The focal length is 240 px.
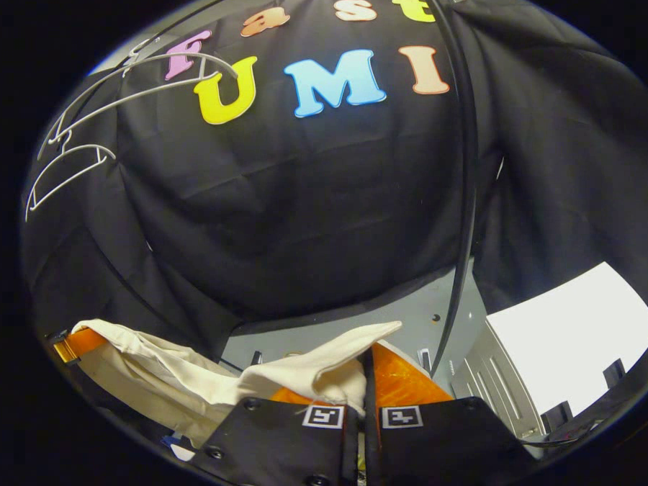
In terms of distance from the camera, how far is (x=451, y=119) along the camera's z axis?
0.768m

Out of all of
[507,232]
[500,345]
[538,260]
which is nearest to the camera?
[500,345]

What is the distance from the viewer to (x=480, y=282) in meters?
1.136

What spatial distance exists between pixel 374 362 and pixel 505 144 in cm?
120.7

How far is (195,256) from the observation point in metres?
1.064

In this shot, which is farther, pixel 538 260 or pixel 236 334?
pixel 236 334

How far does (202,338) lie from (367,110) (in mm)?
1458

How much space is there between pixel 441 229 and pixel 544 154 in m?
0.713

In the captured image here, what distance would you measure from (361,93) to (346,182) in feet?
1.445

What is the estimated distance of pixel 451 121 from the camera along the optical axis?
772 millimetres

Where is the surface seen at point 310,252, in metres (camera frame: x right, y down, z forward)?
(-0.064, 0.050, 1.097)

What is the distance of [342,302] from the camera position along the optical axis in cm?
129.4

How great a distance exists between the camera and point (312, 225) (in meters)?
1.029

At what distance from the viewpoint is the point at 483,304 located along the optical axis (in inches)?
39.79

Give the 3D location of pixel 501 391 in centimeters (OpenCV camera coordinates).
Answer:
(40.8, 42.0, 31.8)

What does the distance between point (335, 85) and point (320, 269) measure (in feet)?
3.168

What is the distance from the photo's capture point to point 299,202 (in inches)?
38.28

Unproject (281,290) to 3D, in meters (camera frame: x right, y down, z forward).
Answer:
(-0.235, 0.286, 1.204)

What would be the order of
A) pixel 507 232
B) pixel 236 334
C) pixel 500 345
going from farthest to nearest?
pixel 236 334, pixel 507 232, pixel 500 345

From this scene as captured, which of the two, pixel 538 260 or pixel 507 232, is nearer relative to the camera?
pixel 538 260

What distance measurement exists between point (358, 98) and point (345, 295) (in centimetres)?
111.7

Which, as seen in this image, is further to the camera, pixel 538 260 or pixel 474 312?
pixel 474 312

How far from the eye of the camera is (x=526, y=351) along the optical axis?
0.307 metres
